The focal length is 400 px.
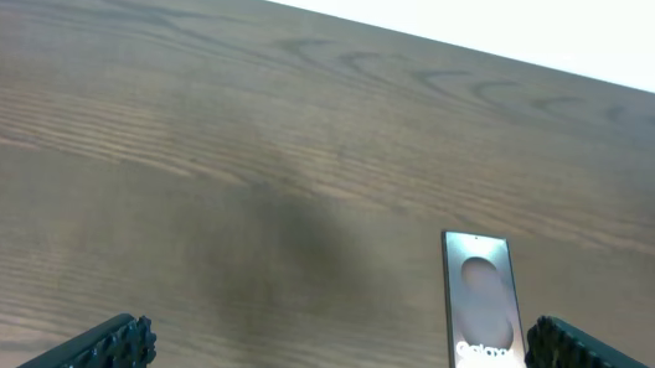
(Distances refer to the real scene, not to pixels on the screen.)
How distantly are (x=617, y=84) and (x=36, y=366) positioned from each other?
0.86 metres

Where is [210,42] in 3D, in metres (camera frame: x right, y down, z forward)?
(-0.159, -0.191, 0.557)

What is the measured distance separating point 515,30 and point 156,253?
61.8 centimetres

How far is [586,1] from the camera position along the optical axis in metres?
0.60

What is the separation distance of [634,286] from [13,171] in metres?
0.69

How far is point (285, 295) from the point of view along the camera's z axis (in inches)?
15.00

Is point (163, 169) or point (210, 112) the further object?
point (210, 112)

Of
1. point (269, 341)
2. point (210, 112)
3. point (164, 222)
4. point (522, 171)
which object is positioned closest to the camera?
point (269, 341)

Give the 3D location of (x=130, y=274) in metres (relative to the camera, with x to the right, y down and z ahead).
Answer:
(-0.178, 0.082, 0.367)

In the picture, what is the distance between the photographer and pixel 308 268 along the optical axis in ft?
1.31

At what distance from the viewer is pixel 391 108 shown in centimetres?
55.1

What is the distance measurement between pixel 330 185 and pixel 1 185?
32.3cm

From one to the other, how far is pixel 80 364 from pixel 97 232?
352mm

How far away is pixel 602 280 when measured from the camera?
456 millimetres

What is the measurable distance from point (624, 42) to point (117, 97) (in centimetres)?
75.5

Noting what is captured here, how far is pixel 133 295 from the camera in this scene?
0.36 m

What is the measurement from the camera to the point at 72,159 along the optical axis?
0.42 metres

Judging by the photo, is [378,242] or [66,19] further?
[66,19]

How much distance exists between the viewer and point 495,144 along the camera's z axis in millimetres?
550

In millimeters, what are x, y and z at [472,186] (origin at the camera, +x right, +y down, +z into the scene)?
(181, 3, 500)

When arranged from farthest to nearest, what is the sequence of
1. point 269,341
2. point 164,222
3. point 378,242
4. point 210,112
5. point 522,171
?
point 522,171, point 210,112, point 378,242, point 164,222, point 269,341

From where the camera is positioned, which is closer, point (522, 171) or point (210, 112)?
point (210, 112)

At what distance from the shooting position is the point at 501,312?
1.326 feet
